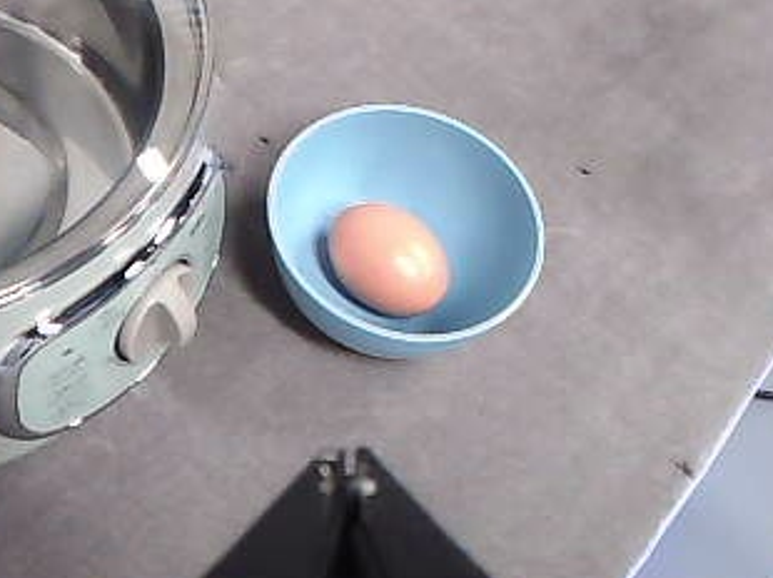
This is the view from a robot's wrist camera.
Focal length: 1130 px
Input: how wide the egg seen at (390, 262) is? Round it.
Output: About 6 centimeters.
